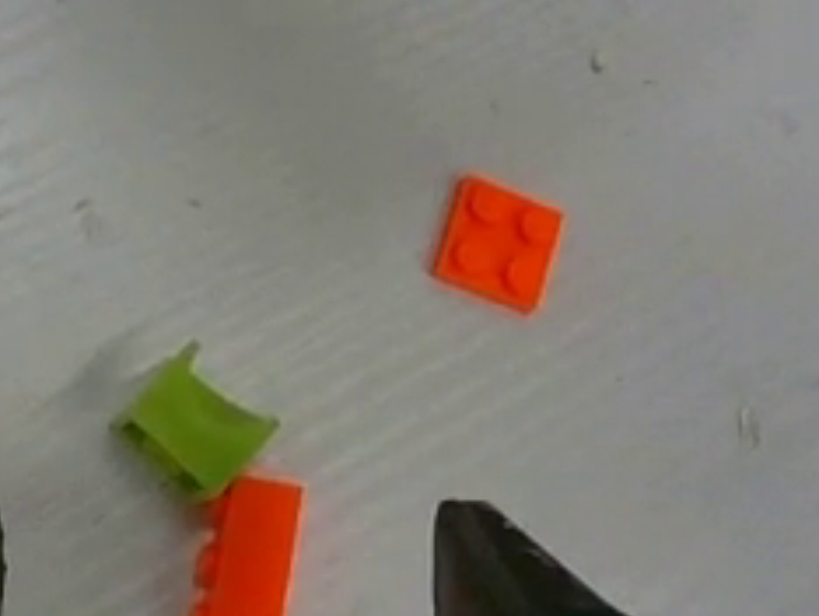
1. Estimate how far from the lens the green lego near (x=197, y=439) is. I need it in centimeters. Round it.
18 cm
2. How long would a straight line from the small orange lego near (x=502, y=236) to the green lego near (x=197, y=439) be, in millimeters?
56 mm
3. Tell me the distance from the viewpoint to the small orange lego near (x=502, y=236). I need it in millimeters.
199 mm
